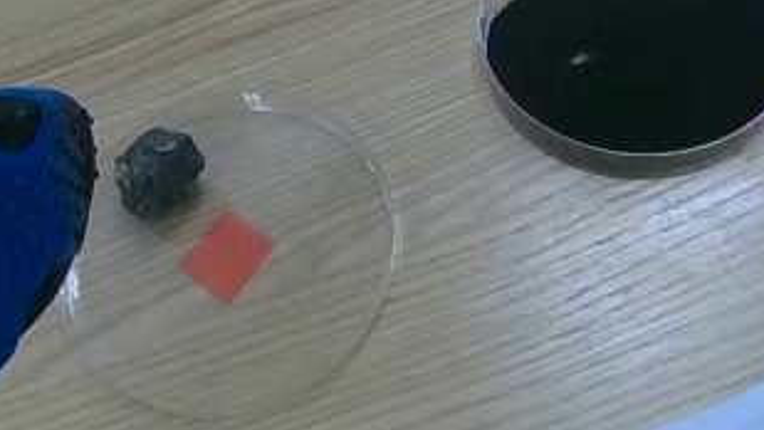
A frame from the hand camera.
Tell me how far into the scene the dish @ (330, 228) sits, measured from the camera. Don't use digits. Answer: Twenty-six centimetres
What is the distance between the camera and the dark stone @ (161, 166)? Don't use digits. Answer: Twenty-six centimetres
